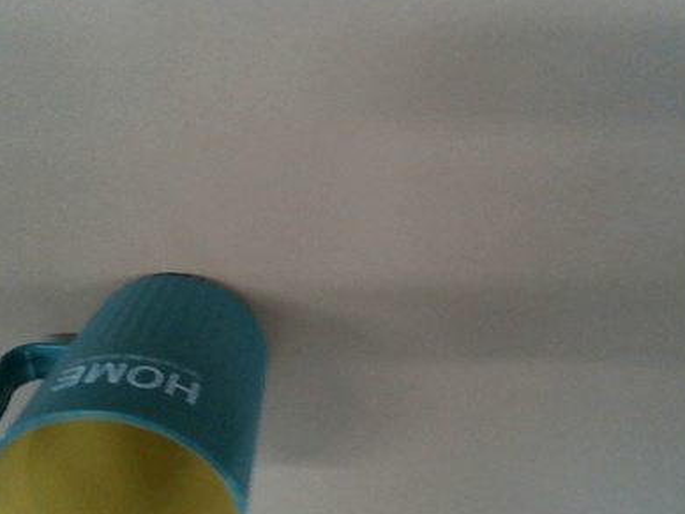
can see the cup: yes
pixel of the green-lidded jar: no green-lidded jar visible
